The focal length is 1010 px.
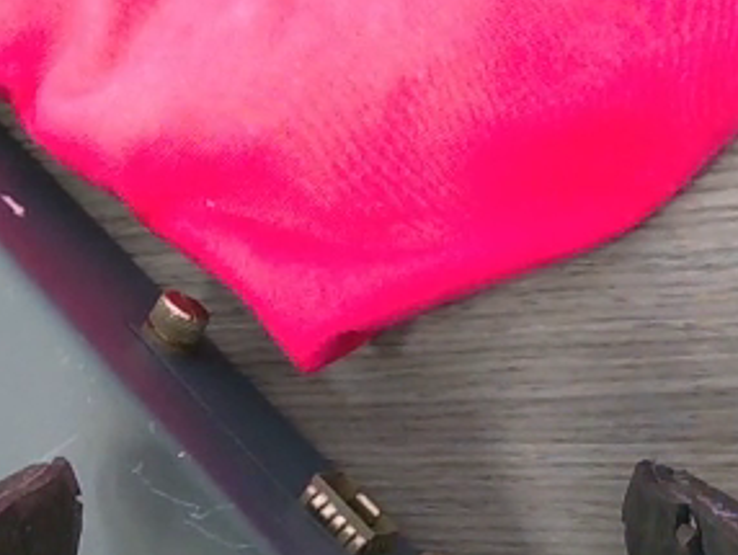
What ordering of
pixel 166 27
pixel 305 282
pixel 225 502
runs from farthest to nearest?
pixel 166 27 > pixel 305 282 > pixel 225 502

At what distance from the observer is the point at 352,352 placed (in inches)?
6.91

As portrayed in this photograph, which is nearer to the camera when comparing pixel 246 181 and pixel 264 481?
pixel 264 481

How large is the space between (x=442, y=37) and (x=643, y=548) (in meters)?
0.09

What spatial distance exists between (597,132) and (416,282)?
0.121 ft

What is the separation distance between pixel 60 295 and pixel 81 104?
0.04m

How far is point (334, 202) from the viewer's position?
17.8cm

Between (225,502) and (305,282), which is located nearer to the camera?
(225,502)

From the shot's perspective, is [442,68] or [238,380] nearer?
[442,68]

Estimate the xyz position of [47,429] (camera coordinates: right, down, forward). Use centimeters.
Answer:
(-5.4, 2.6, 16.9)

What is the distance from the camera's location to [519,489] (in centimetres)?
17.1

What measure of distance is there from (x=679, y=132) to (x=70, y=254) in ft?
0.37

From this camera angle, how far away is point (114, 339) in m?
0.17

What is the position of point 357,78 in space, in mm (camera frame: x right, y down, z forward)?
(-2, -33, 175)

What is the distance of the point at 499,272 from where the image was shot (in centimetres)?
16.8

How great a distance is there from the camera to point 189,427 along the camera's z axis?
16.3 cm

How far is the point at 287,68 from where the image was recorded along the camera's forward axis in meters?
0.18

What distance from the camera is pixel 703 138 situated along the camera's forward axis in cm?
15.7

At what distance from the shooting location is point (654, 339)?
16.4cm

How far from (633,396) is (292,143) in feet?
0.24

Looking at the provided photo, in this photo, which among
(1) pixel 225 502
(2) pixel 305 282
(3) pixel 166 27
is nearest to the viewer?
(1) pixel 225 502

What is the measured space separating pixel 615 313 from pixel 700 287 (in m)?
0.01

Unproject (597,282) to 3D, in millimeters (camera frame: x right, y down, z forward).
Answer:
(38, 1, 170)
